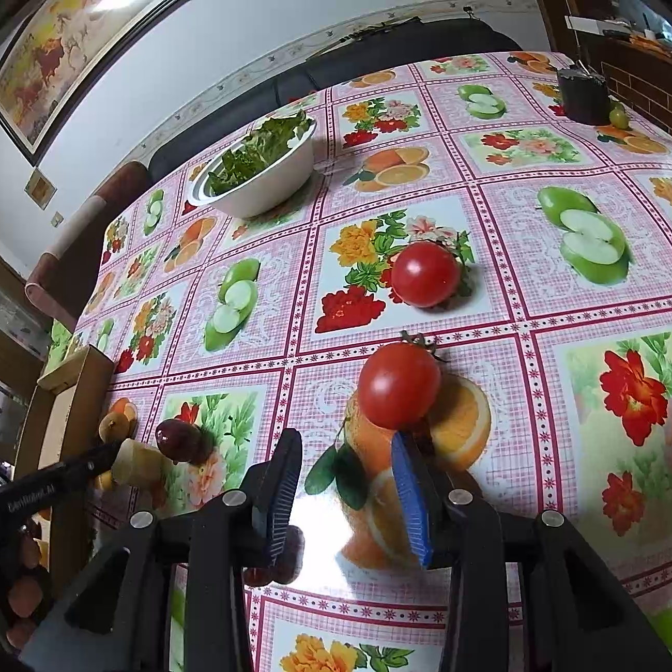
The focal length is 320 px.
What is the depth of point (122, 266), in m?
0.416
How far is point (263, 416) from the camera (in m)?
0.165
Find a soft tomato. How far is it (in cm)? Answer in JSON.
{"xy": [400, 376], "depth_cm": 11.4}
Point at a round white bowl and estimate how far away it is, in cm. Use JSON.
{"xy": [277, 183], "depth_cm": 24.5}
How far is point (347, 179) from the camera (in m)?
0.260
